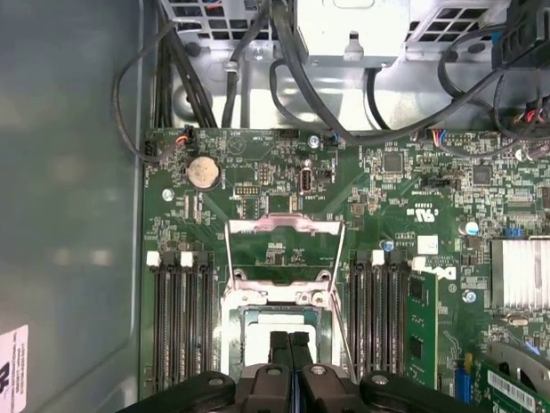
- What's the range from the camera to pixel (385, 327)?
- 8.7 in
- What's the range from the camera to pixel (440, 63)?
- 8.8 in
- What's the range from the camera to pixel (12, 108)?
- 4.4 in
